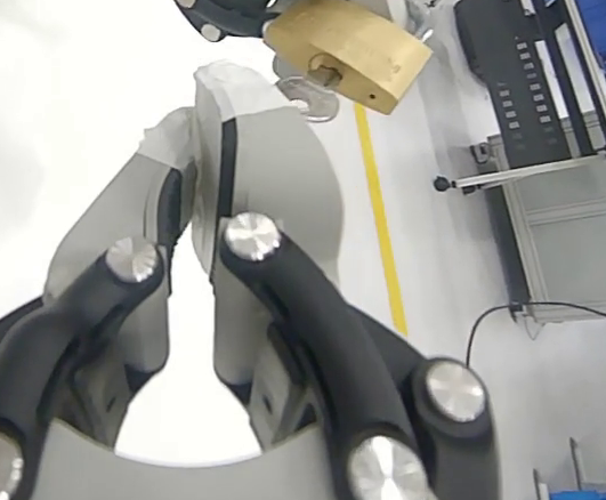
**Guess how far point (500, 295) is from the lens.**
122.2 inches, roughly.

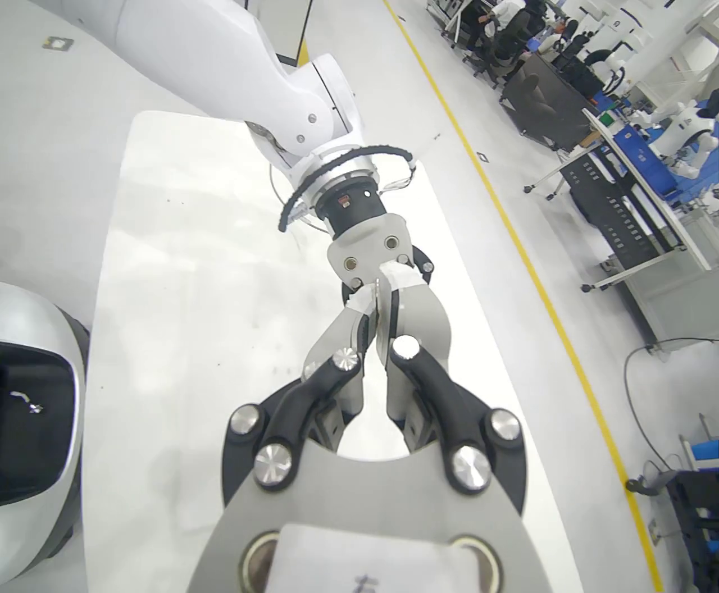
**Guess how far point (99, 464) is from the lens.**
9.4 inches, roughly.

